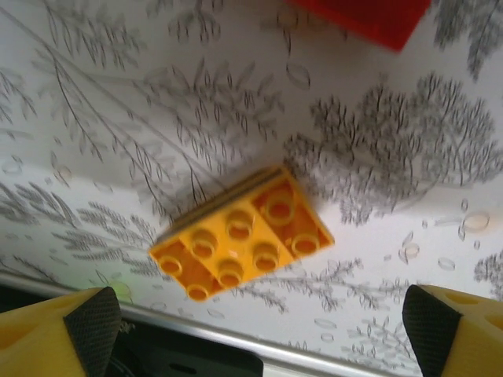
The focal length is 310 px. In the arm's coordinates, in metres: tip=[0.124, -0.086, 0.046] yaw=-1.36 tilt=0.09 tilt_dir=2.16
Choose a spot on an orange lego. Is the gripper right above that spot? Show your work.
Orange lego: pixel (255, 228)
Where the gripper would land: (263, 263)
Offset right in the image ≈ -0.002 m
Offset up in the image ≈ 0.013 m
Image right, in the arm's axes = (cos(yaw), sin(yaw)) = (cos(-1.36), sin(-1.36)) = (0.209, -0.978)
Image up, in the arm's axes = (-sin(yaw), cos(yaw)) = (0.978, 0.209)
Move = offset right × image right + offset up × image up = -0.002 × (0.209, -0.978) + 0.013 × (0.978, 0.209) = (0.012, 0.005) m
New position = tip + move = (0.124, -0.086) + (0.012, 0.005) = (0.136, -0.081) m
Distance to move = √(0.012² + 0.005²) = 0.013 m
Lined up (within 0.02 m)? 0.013 < 0.02, so yes
